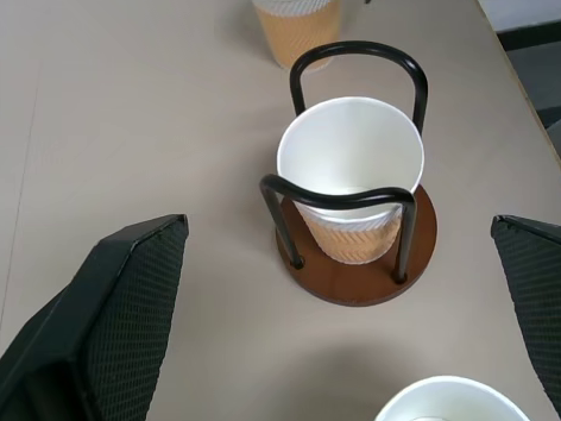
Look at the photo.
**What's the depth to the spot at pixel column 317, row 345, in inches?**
About 11.4 inches

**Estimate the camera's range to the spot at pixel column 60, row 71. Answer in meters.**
About 0.424 meters

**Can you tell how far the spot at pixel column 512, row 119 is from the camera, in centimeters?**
About 33.1 centimeters

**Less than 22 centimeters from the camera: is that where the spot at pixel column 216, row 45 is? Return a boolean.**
False

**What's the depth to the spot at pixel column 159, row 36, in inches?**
About 16.5 inches

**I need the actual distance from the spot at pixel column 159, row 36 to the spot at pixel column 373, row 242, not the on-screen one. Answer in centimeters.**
About 28.8 centimeters

